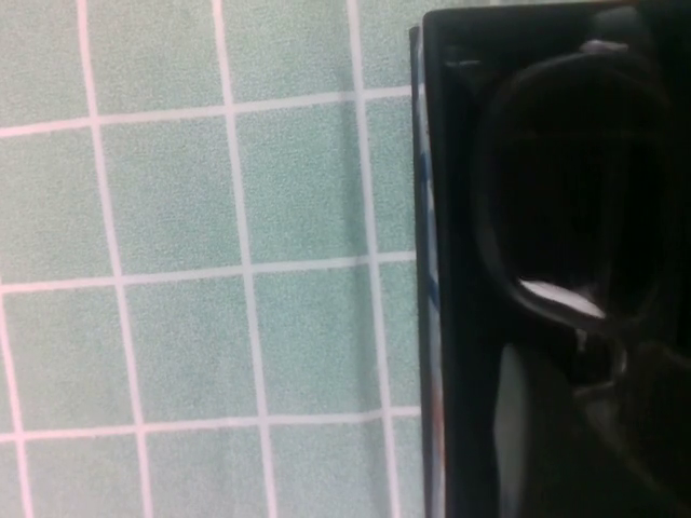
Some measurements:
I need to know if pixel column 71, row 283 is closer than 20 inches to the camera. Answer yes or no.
yes
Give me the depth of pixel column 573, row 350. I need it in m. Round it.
around 0.16 metres
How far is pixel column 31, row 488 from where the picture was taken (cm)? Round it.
around 21 centimetres
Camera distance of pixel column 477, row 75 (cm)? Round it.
around 16 centimetres
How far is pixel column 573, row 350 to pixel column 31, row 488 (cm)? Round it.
around 17 centimetres
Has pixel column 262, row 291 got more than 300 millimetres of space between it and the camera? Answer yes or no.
no
